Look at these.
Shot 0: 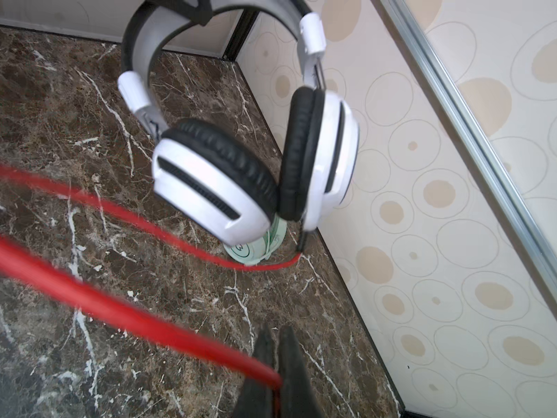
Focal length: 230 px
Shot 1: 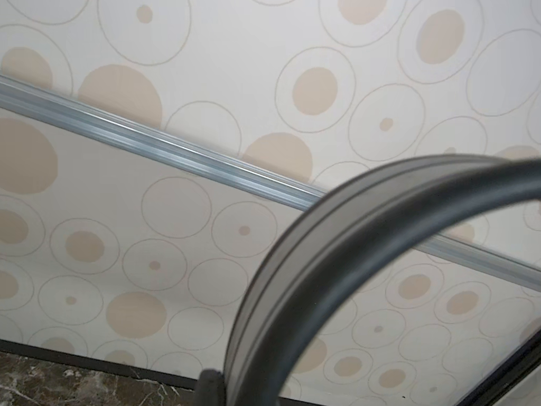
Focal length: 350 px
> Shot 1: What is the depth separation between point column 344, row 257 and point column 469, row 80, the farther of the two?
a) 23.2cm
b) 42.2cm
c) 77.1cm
b)
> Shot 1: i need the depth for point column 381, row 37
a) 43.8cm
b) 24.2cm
a)
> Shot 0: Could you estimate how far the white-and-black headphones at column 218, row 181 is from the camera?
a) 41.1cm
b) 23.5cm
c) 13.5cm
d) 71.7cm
c)
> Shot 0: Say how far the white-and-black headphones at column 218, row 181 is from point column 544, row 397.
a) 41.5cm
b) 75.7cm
b)
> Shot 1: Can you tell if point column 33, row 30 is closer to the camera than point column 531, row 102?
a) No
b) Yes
b)
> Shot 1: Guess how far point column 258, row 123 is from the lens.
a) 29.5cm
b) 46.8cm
b)
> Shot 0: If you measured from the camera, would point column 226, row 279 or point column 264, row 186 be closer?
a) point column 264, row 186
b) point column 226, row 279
a)
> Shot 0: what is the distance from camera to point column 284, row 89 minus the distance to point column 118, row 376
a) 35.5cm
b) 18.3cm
a)
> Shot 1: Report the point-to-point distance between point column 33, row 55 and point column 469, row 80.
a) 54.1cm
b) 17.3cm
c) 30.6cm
a)
